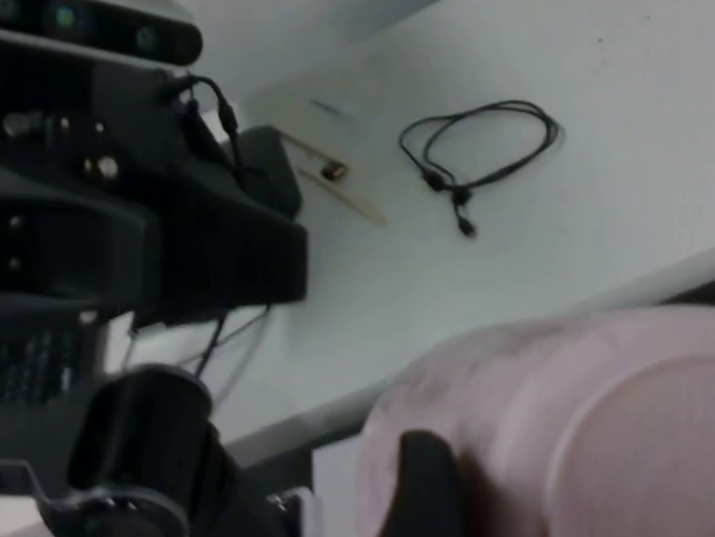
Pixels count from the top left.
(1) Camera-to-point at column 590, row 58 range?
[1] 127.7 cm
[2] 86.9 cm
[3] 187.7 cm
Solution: 2
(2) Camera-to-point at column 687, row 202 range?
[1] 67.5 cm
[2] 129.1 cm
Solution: 1
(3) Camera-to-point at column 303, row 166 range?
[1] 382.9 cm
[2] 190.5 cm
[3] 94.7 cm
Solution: 3
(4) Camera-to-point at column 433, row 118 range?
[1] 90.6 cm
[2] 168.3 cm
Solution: 1
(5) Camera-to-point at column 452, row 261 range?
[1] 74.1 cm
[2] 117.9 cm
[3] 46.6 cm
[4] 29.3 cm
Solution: 1
